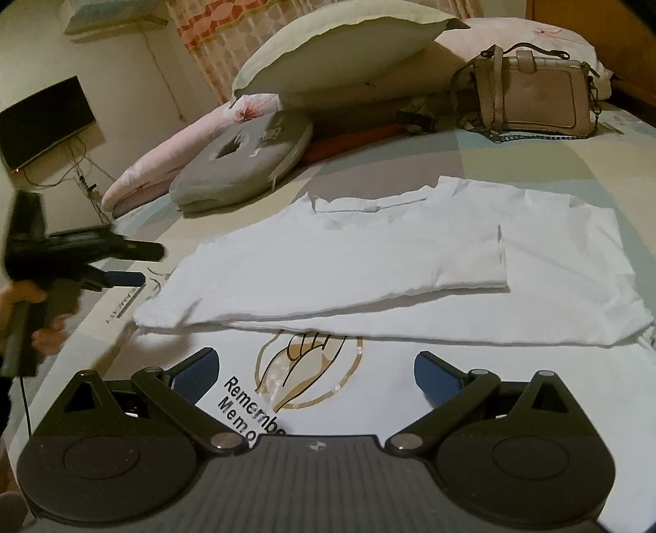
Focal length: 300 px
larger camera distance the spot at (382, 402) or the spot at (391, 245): The spot at (391, 245)
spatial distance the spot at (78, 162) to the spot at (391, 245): 85.5 inches
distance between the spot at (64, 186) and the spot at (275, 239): 76.9 inches
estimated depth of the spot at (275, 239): 13.9 inches
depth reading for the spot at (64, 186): 53.9 inches
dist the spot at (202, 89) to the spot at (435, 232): 114.9 inches
